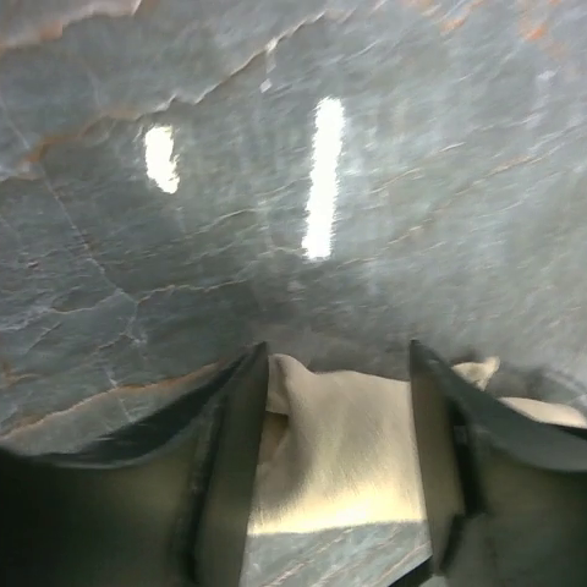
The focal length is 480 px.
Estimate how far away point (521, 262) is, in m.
0.24
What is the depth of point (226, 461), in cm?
9.3
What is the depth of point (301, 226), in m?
0.15
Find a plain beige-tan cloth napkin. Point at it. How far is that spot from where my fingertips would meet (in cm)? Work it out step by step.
Where the fingertips would meet: at (337, 355), depth ≈ 14.9 cm
Plain beige-tan cloth napkin: at (338, 467), depth ≈ 15.2 cm
Ahead = object depth - fingertip depth = 15.2 - 14.9 = 0.3 cm
Right of the fingertips ≈ 0.0 cm
Down from the fingertips ≈ 3.6 cm
Distance = √(ahead² + right² + down²) = √(0.3² + 0.0² + 3.6²) = 3.6 cm
